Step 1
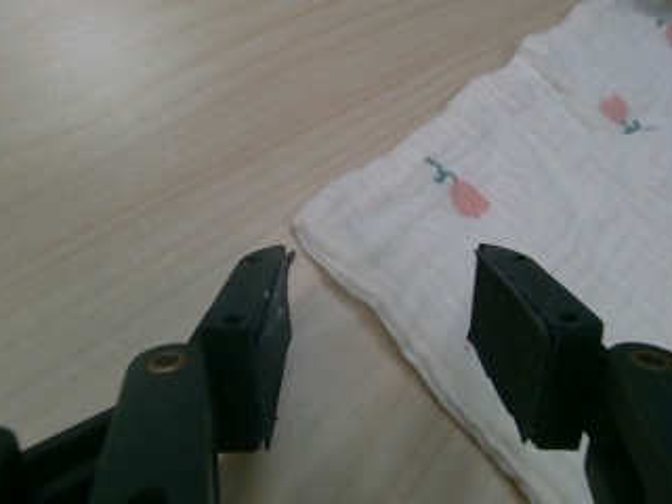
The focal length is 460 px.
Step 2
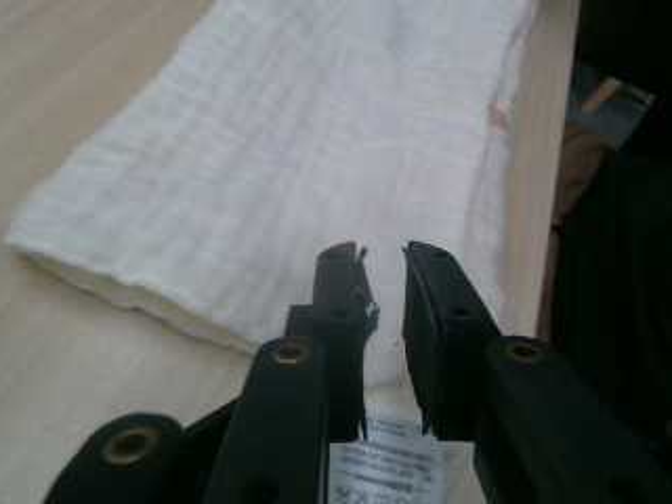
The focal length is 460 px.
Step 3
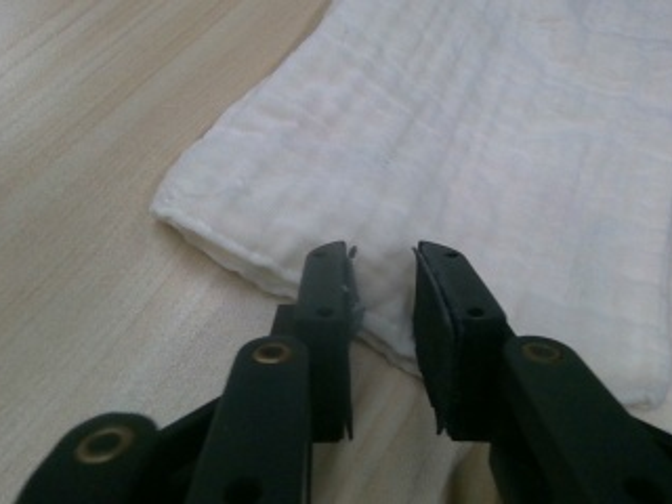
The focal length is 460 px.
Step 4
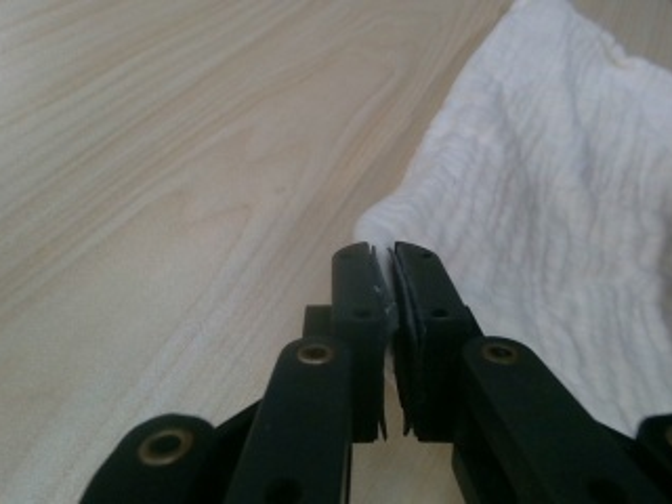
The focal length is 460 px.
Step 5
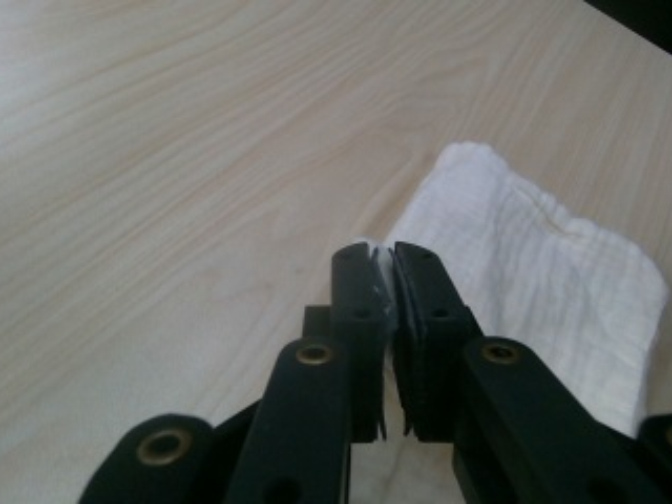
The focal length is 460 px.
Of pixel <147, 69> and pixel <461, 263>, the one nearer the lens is pixel <461, 263>.
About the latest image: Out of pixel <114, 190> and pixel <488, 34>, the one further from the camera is pixel <488, 34>.
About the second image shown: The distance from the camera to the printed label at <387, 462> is 4.9 inches.
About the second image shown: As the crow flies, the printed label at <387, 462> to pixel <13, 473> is 3.6 inches.
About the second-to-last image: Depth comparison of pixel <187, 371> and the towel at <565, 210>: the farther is the towel at <565, 210>.
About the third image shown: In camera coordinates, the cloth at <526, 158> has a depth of 5.9 inches.
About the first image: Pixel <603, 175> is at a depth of 7.2 inches.
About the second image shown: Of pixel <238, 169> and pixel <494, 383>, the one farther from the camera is pixel <238, 169>.
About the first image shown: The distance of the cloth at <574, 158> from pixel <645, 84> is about 3.2 inches.
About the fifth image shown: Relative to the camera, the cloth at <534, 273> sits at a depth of 8.3 inches.
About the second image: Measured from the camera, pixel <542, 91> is 9.2 inches away.
